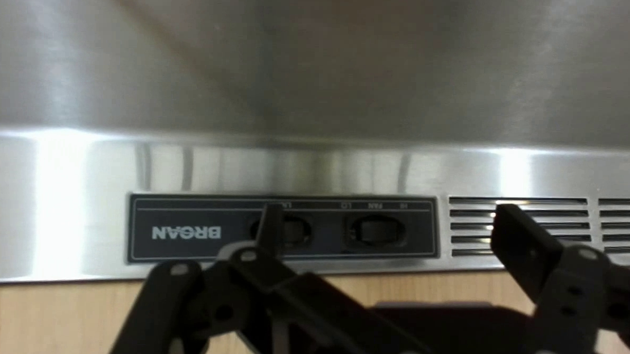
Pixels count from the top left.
Operator: point (291, 28) further from lens than point (595, 329)
Reply YES or NO.
Robot: YES
Operator: Check whether point (250, 185) lies at a greater depth than point (383, 91). Reply YES or NO.
Robot: YES
Operator: Guess how far point (27, 292) is from the lens. Answer in a sentence.
Robot: In camera coordinates, point (27, 292) has a depth of 6.3 inches.
Operator: Answer this for the image: point (600, 73) closer to the camera than point (237, 353)? Reply YES or NO.
Robot: YES
